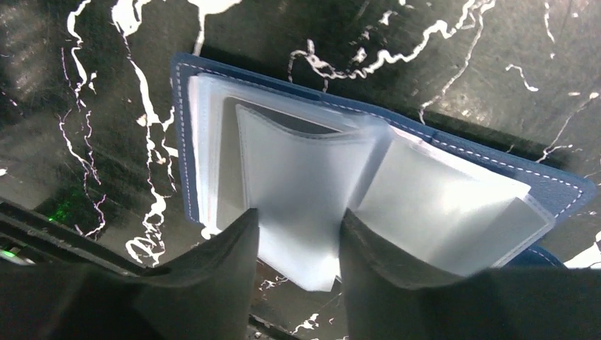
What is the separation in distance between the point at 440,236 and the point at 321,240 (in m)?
0.051

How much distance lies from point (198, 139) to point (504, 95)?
119mm

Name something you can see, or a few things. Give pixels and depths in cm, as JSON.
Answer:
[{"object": "card holder", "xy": [186, 127], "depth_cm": 13.6}]

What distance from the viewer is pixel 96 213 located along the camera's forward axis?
207 mm

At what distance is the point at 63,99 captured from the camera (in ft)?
0.493

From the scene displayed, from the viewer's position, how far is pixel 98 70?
5.31 inches

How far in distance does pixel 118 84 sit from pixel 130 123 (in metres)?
0.020

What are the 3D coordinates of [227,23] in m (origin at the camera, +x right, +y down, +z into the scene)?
(-0.026, -0.054, 0.109)

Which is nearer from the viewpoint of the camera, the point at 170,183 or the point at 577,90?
the point at 577,90

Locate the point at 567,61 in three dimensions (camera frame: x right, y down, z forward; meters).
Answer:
(0.081, -0.034, 0.093)

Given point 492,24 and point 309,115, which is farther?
point 309,115

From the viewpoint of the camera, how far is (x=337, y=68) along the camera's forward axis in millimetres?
110

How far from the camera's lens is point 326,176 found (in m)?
0.125

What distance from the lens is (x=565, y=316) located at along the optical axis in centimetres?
3.0

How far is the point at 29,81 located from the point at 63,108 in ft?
0.059

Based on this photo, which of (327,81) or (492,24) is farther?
(327,81)

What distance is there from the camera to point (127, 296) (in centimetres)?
3.9

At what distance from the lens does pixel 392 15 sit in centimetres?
9.6
